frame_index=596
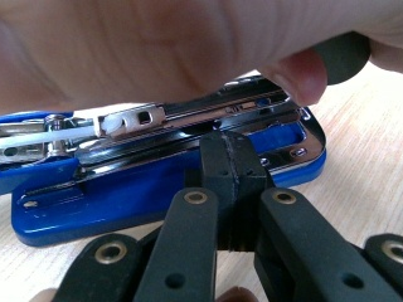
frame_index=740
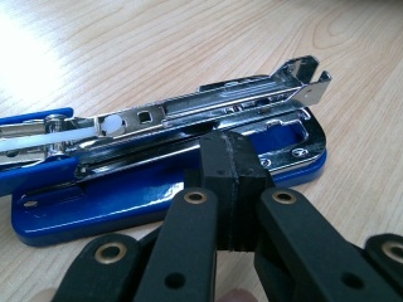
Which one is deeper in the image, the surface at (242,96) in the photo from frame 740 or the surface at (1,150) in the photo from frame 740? The surface at (242,96) in the photo from frame 740 is further.
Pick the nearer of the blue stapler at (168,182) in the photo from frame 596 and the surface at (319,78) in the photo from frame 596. The surface at (319,78) in the photo from frame 596 is closer to the camera.
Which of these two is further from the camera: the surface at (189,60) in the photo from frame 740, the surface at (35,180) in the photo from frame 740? The farther one is the surface at (189,60) in the photo from frame 740.
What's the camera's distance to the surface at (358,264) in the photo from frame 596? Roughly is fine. Close to 45 mm.
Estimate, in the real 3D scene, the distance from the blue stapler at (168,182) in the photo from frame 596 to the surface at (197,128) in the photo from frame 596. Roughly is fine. Estimated: 24 mm.
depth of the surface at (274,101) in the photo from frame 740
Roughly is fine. The depth is 112 mm.
